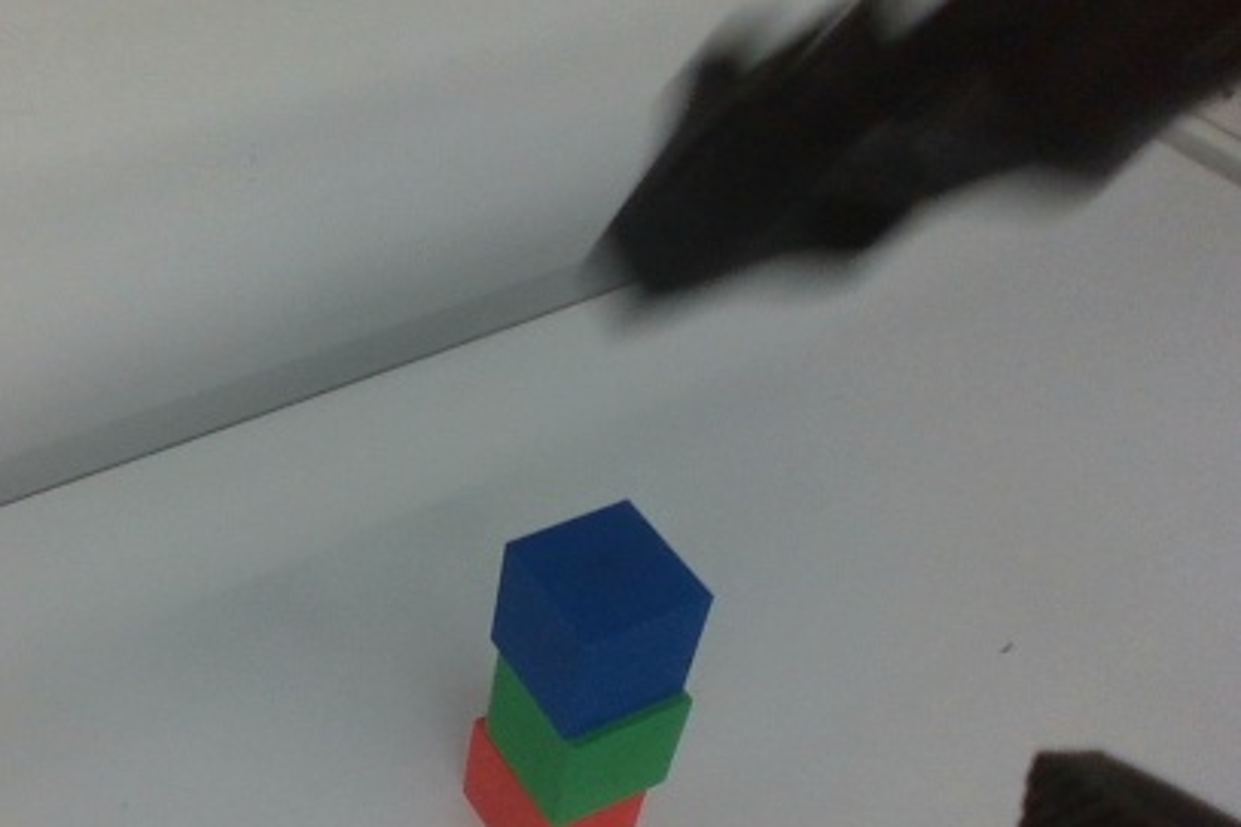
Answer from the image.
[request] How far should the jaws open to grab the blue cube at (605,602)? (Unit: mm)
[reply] 67 millimetres.
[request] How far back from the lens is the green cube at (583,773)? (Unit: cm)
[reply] 47.4 centimetres.
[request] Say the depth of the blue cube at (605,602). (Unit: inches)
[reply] 17.3 inches.
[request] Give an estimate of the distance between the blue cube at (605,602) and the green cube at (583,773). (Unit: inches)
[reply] 2.7 inches.
